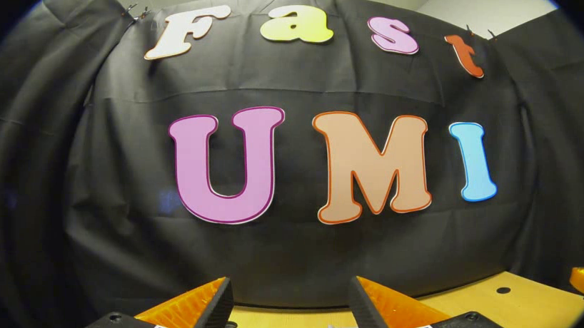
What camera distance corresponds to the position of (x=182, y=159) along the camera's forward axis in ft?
1.83

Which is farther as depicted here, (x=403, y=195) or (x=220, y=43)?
(x=220, y=43)

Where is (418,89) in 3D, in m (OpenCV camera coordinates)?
(0.395, -0.274, 0.606)

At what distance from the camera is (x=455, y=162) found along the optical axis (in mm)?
549

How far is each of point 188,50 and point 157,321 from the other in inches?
31.86

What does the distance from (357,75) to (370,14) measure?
38.9 cm

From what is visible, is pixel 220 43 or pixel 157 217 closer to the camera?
pixel 157 217

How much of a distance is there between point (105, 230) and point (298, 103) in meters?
0.70

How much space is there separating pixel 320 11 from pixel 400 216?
2.695 feet

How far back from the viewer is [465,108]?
590 mm

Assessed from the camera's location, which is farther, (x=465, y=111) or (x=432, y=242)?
(x=465, y=111)

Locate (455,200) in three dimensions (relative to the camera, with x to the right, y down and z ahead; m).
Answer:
(0.466, 0.110, 0.524)

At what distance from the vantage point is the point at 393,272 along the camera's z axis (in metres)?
0.52

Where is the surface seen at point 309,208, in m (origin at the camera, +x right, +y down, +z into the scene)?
(0.042, 0.122, 0.538)

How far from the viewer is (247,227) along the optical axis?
0.54 meters

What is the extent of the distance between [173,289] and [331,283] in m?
0.47

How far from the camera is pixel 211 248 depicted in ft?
1.76

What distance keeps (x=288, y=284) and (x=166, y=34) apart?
1039mm

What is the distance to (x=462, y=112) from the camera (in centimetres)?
58.8

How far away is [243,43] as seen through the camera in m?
0.63

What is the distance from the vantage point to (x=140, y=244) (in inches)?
20.48
